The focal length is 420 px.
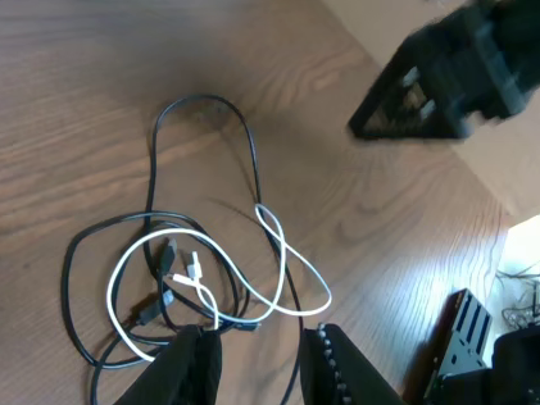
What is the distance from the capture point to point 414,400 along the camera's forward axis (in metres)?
0.493

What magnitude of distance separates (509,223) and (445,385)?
1.736 feet

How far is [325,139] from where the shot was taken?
0.658m

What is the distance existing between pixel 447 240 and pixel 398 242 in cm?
13.4

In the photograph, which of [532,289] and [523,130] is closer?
[523,130]

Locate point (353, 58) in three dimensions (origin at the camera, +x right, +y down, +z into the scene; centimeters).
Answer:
(17.1, -29.6, 85.7)

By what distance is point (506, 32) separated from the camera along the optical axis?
0.226m

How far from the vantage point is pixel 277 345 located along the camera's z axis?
428mm

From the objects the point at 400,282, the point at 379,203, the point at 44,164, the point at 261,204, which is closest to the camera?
the point at 44,164

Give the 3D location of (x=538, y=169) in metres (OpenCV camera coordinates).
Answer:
(0.530, -0.065, 0.828)

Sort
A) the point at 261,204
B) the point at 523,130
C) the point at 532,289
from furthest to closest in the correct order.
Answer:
the point at 532,289, the point at 523,130, the point at 261,204

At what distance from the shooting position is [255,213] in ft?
1.641

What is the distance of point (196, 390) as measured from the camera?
0.282 ft

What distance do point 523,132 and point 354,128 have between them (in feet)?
2.277

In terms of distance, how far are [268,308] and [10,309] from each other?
23.8cm

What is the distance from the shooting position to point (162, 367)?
0.074 metres

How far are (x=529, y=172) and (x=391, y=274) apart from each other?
462 mm

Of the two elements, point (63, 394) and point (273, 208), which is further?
point (273, 208)

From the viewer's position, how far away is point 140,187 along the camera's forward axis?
0.430 m

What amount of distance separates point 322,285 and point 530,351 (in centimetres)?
21.7

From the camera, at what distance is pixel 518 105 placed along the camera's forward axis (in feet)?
0.757

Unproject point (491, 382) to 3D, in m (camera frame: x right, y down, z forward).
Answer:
(0.225, 0.183, 0.424)
